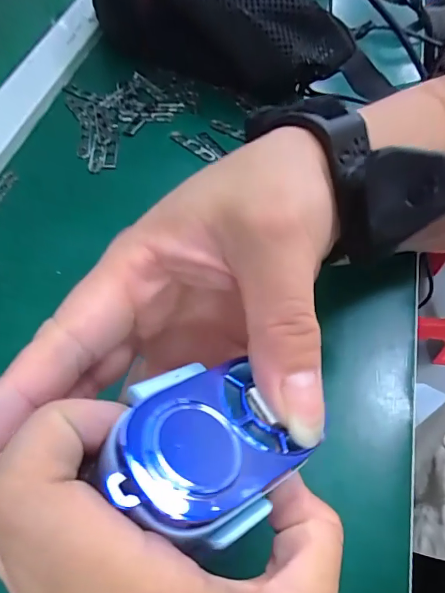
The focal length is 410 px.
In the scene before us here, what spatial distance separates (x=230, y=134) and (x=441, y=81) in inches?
5.82

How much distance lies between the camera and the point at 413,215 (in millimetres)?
147

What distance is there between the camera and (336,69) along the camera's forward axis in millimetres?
350

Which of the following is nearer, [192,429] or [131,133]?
[192,429]

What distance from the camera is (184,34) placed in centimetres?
35.8

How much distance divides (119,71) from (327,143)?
0.958 ft

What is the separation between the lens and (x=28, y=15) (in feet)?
2.800

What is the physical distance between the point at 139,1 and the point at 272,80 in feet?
0.386

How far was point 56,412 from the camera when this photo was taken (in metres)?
0.092

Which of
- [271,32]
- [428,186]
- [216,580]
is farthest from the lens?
[271,32]

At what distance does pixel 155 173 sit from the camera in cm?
32.8

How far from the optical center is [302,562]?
0.103 metres

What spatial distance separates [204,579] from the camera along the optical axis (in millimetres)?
81

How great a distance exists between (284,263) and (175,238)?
0.117 feet

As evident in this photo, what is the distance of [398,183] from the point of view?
148 millimetres

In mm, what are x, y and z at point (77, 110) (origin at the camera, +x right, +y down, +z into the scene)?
(-118, -143, 361)

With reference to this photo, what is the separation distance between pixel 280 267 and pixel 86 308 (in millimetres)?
57

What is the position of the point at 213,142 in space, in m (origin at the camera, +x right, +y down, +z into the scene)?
(-0.009, -0.111, 0.344)

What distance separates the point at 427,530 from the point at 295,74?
32.7 centimetres

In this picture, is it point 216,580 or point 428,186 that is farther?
point 428,186

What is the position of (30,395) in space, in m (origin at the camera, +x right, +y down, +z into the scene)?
(-0.051, 0.027, 0.103)

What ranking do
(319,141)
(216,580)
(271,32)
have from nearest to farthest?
(216,580) < (319,141) < (271,32)

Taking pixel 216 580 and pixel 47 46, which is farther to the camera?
pixel 47 46
